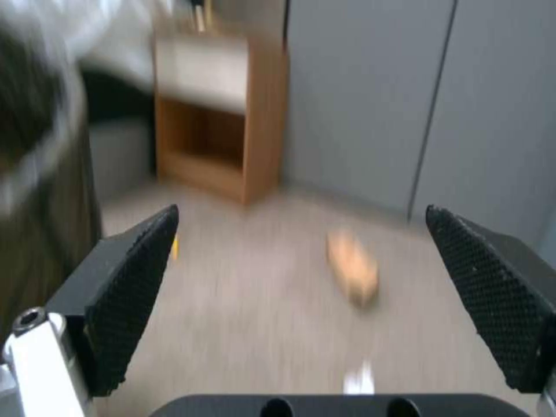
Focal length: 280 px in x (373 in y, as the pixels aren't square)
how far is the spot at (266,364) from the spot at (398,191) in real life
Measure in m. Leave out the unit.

0.782

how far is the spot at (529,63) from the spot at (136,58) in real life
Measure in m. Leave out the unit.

1.170

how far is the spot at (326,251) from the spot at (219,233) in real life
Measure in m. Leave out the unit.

0.309

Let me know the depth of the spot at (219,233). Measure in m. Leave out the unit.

0.821

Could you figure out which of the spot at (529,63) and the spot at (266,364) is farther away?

spot at (529,63)

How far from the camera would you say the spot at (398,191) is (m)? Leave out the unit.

1.053

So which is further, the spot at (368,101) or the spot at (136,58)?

spot at (368,101)

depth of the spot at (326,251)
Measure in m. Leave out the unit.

0.772

